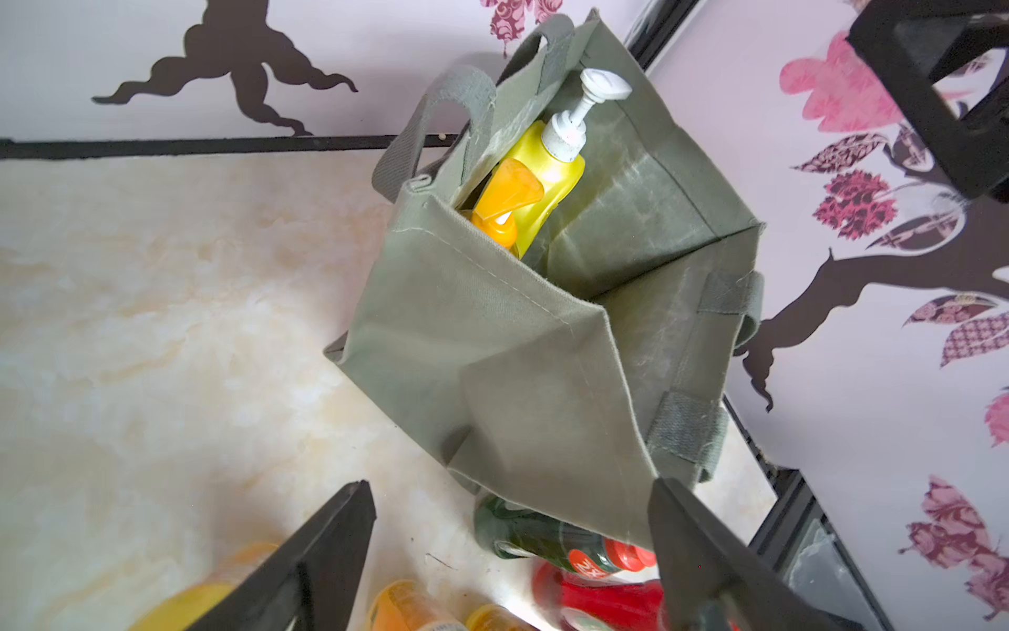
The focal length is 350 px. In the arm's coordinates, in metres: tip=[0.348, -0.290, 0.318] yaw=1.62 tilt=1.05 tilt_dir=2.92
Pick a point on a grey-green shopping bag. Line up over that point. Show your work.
Grey-green shopping bag: at (492, 327)
Going straight down, the gripper lands at: (373, 515)
Error right in the image ≈ 0.022 m
Error up in the image ≈ 0.086 m
Image right, in the arm's axes = (cos(yaw), sin(yaw)) = (cos(1.62), sin(1.62)) = (-0.049, 0.999)
Image up, in the arm's axes = (-sin(yaw), cos(yaw)) = (-0.999, -0.049)
Move = error right × image right + error up × image up = 0.022 × (-0.049, 0.999) + 0.086 × (-0.999, -0.049) = (-0.087, 0.018) m
New position = tip + move = (0.348, -0.290) + (-0.087, 0.018) = (0.261, -0.272) m
Distance to move = √((-0.087)² + 0.018²) = 0.089 m
Already lined up (within 0.02 m)? 0.089 ≥ 0.02, so no
